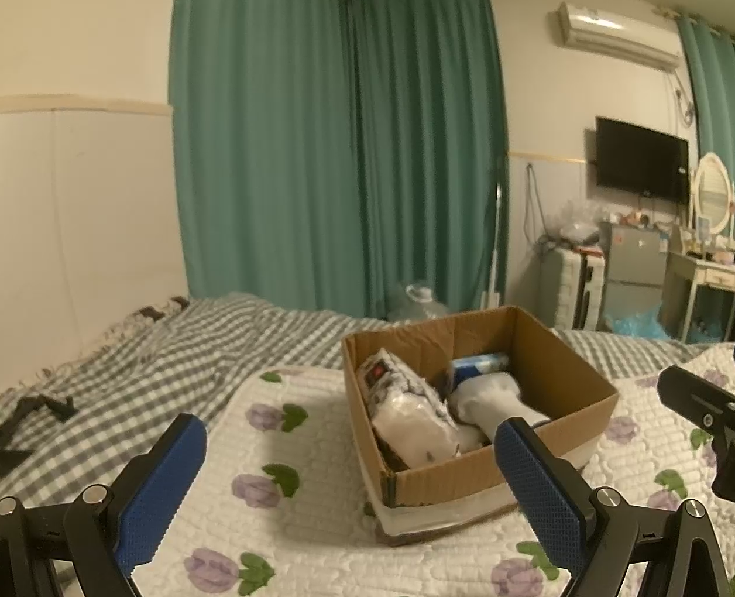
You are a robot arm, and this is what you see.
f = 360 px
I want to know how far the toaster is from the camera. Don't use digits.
not in this picture
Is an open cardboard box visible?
yes
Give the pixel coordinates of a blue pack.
(480,364)
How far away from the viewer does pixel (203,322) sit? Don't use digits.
fifty-nine centimetres
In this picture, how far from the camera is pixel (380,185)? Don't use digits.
two hundred seventeen centimetres
